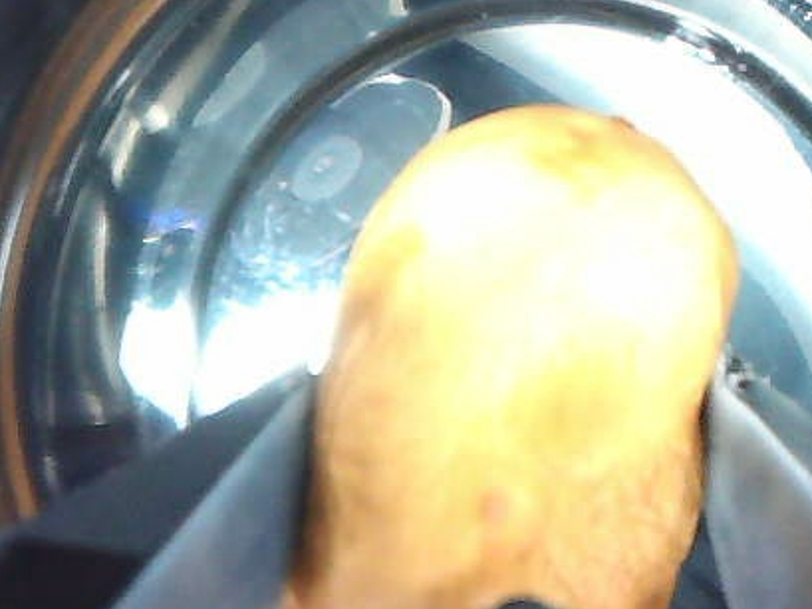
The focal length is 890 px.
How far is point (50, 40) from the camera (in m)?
0.133
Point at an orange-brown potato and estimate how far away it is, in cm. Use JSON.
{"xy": [523, 381], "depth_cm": 10.1}
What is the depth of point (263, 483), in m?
0.099
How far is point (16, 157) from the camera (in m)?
0.137
